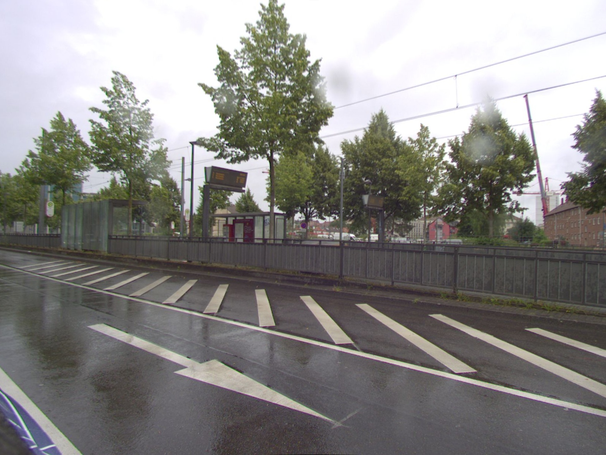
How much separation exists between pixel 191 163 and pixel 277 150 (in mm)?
4923

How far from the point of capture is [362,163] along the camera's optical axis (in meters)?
33.6

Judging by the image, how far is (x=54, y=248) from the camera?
25.0 meters

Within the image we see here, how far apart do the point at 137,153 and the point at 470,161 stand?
73.1 ft

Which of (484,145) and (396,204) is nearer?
(484,145)

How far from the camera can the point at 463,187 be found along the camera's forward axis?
2925 cm

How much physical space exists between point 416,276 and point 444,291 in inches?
28.3

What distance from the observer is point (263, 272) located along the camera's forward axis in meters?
11.2

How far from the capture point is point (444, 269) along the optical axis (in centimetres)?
764

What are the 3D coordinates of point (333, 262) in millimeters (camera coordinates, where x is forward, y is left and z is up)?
(9568, -774, -868)

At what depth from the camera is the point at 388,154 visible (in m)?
32.1

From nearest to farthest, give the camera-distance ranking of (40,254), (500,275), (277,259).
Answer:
1. (500,275)
2. (277,259)
3. (40,254)

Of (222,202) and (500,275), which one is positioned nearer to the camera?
(500,275)

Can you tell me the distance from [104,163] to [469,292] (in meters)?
16.8

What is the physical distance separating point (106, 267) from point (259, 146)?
1051 cm

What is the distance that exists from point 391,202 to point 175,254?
81.6ft

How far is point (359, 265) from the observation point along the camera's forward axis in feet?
29.6

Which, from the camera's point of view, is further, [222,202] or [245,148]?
[222,202]

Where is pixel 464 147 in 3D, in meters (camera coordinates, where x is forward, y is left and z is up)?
(28.24, -12.31, 5.87)

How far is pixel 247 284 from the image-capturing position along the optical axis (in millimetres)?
10673

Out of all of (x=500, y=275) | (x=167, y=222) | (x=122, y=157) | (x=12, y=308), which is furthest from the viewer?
(x=167, y=222)

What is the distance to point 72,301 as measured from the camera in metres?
8.61

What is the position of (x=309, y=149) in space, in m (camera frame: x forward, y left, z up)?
(12.30, -0.23, 2.48)
